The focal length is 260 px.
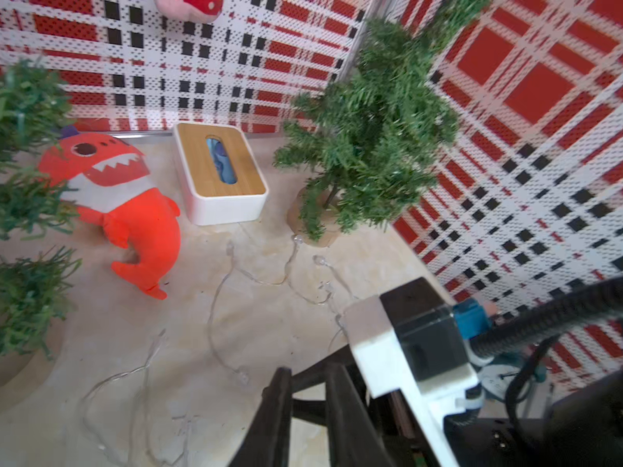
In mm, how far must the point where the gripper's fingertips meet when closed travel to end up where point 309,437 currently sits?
283

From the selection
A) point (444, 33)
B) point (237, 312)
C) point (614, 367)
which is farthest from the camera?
point (614, 367)

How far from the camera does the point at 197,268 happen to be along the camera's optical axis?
1.246 feet

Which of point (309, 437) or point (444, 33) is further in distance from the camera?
point (309, 437)

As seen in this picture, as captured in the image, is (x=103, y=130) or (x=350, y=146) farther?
(x=103, y=130)

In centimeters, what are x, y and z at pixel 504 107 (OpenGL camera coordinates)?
(35.8, 21.9, -49.2)

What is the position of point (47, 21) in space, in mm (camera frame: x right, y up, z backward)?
(-358, 269, -345)

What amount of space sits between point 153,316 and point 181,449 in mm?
137

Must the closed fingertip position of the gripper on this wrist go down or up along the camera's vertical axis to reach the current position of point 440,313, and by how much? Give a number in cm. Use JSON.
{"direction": "up", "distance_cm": 2.0}

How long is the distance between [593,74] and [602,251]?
0.264 m

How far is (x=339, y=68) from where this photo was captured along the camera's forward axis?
68.4 cm

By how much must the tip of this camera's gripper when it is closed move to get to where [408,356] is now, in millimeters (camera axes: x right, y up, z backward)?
(40, 3, -10)

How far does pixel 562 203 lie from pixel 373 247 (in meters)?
0.330

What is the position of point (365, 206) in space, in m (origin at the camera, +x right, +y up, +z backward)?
(0.068, 0.032, -0.333)

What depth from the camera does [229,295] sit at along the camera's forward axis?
375 mm

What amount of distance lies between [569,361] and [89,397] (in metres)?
0.765

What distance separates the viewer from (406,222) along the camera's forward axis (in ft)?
2.282

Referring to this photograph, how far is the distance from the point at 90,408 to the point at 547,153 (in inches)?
28.46

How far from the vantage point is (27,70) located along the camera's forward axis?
13.8cm

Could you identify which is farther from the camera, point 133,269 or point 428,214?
point 428,214

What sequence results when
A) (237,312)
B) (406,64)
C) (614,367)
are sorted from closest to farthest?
(406,64), (237,312), (614,367)

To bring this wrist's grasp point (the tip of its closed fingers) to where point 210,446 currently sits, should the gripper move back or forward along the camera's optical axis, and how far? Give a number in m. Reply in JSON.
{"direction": "forward", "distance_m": 0.178}

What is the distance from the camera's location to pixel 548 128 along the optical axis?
455 mm

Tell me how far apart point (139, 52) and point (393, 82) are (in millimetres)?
420

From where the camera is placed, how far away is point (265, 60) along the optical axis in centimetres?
56.5

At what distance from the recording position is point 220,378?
31.3 cm

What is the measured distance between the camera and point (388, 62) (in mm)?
323
